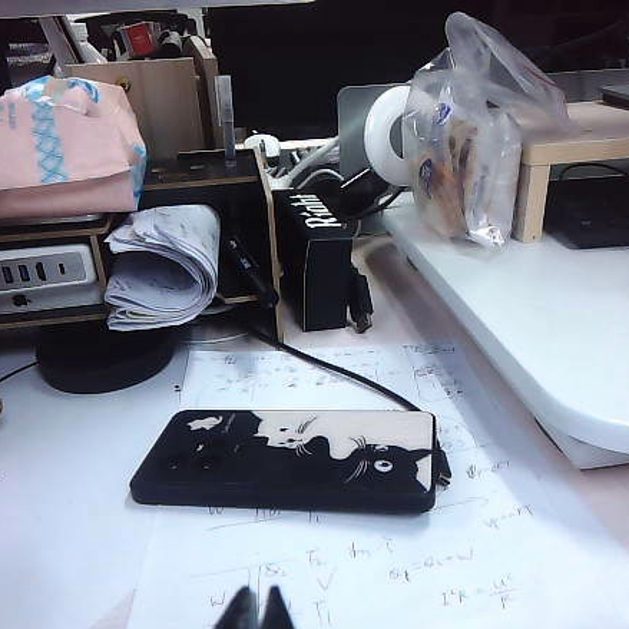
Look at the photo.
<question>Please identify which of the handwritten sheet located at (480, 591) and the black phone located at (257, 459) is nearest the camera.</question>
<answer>The handwritten sheet</answer>
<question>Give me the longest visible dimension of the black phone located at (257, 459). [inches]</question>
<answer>7 in</answer>
